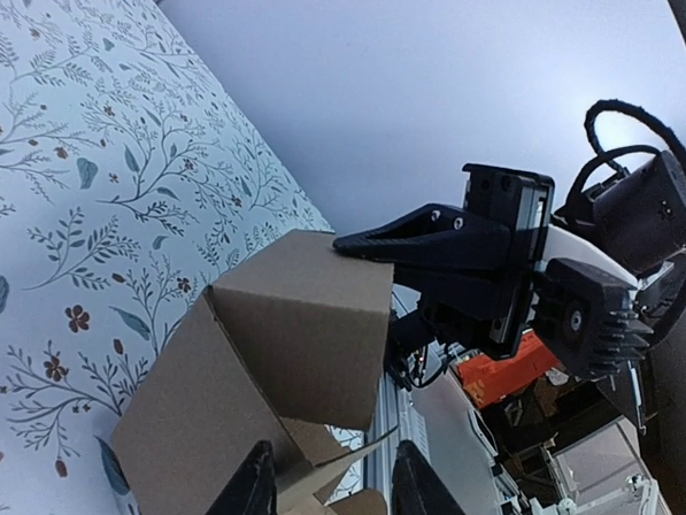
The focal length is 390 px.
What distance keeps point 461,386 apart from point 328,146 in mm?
705

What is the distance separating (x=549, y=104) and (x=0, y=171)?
0.83 metres

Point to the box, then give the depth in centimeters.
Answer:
(280,344), 11.8 centimeters

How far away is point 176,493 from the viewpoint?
0.396ft

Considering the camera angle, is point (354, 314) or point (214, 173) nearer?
point (354, 314)

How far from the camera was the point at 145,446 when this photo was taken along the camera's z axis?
135 mm

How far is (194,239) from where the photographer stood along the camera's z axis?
0.33 m

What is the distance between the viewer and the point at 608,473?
2742 mm

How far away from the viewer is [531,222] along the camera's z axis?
6.82 inches

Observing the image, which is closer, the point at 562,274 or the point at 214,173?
the point at 562,274

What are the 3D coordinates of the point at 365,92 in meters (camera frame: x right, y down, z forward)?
(0.043, -0.305, 0.681)

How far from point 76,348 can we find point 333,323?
0.15m

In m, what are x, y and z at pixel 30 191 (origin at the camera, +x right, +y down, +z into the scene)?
(-0.193, -0.041, 0.186)

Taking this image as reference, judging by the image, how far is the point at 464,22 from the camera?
616 millimetres

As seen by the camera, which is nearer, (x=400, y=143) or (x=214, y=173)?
(x=214, y=173)

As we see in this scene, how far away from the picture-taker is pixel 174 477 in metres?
0.12

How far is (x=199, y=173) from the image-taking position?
397 millimetres

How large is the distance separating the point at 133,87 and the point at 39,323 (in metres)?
0.30
